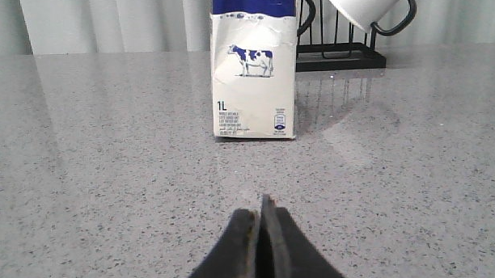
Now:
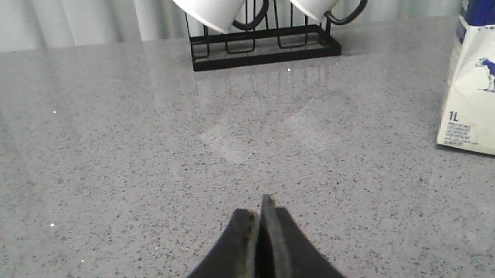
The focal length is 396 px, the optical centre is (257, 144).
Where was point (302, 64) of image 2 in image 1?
[346, 74]
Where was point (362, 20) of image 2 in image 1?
[407, 42]
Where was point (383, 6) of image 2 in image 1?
[429, 30]
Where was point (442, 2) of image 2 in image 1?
[491, 29]
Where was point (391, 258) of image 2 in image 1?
[445, 237]
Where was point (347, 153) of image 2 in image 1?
[393, 145]
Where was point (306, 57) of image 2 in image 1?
[349, 68]
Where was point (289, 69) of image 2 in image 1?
[331, 78]
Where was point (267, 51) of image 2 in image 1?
[309, 62]
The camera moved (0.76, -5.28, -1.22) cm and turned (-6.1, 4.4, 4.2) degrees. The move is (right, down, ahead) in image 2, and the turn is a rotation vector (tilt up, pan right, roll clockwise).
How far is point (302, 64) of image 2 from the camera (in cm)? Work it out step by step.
Match in image 1: (346, 74)
Lens distortion: small
With the camera's turn undone = (346, 74) rotated by (6.1, -4.4, -4.2) degrees = (309, 25)
Shift in y = 25 - 64 = -39 px
Pixels from centre = 25 - 144 = -119 px
Depth = (focal length × move down - pixels from centre × move ahead) / shift = (396 × (-5.28) - (-119) × (-1.22)) / (-39) = (-2090.88 - 145.18) / (-39) = -2236.06 / (-39) = 57.3 cm
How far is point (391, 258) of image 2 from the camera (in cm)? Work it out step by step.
Match in image 1: (445, 237)
Lens distortion: small
With the camera's turn undone = (445, 237) rotated by (6.1, -4.4, -4.2) degrees = (411, 179)
Shift in y = 179 - 258 = -79 px
Pixels from centre = 179 - 144 = 35 px
Depth = (focal length × move down - pixels from centre × move ahead) / shift = (396 × (-5.28) - 35 × (-1.22)) / (-79) = (-2090.88 - (-42.7)) / (-79) = -2048.18 / (-79) = 25.9 cm
